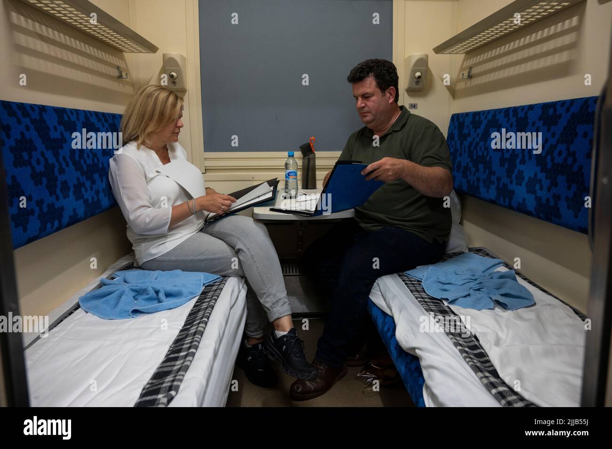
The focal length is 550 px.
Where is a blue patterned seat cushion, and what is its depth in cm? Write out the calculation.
Position in the image: (524, 167)
Edges: (449, 145), (590, 170)
Span in pixels = sqrt((590 - 449)^2 + (170 - 145)^2) = 143 px
Real span: about 49.8 cm
Depth = focal length * real span / span in pixels = 550 * 49.8 / 143 = 191.5 cm
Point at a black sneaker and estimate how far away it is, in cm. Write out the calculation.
Position in the image: (290, 354)
Edges: (270, 333), (312, 379)
Span in pixels = sqrt((312 - 270)^2 + (379 - 333)^2) = 62 px
Real span: about 21.8 cm
Depth = focal length * real span / span in pixels = 550 * 21.8 / 62 = 193.4 cm
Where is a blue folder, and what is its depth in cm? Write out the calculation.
Position in the image: (341, 190)
Edges: (273, 211), (382, 181)
Span in pixels = sqrt((382 - 273)^2 + (211 - 181)^2) = 113 px
Real span: about 39.8 cm
Depth = focal length * real span / span in pixels = 550 * 39.8 / 113 = 193.7 cm
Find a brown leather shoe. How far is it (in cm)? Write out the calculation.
Position in the image: (318, 383)
Edges: (290, 397), (346, 365)
Span in pixels = sqrt((346 - 290)^2 + (397 - 365)^2) = 64 px
Real span: about 23.6 cm
Depth = focal length * real span / span in pixels = 550 * 23.6 / 64 = 202.8 cm
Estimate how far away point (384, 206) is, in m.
2.238
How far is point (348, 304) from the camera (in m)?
2.021
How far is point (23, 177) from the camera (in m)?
1.635
